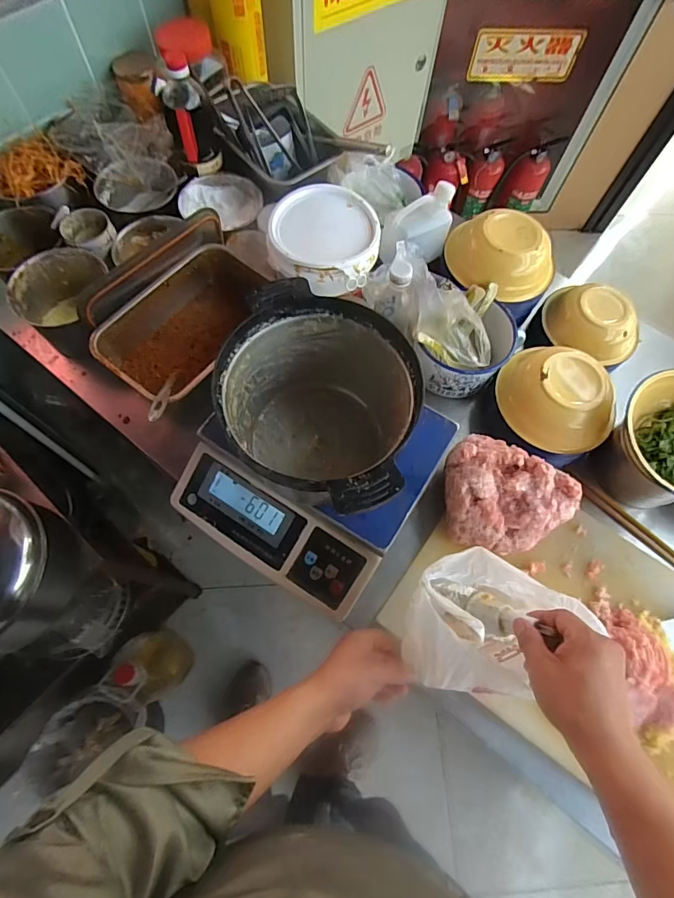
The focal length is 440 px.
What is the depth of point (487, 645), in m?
0.441
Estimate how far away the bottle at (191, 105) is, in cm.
78.1
